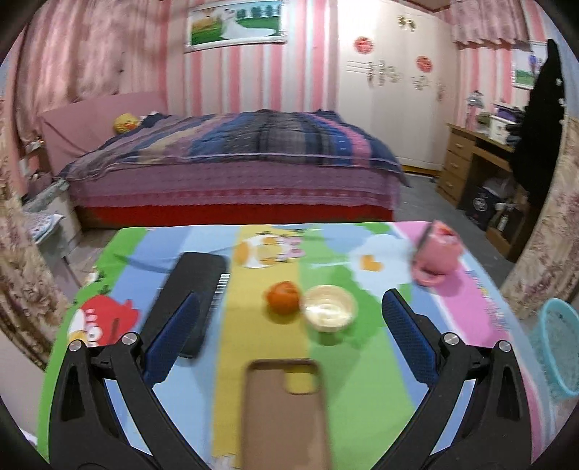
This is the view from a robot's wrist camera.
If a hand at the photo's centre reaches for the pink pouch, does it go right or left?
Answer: Right
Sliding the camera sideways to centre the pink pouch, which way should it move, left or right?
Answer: Right
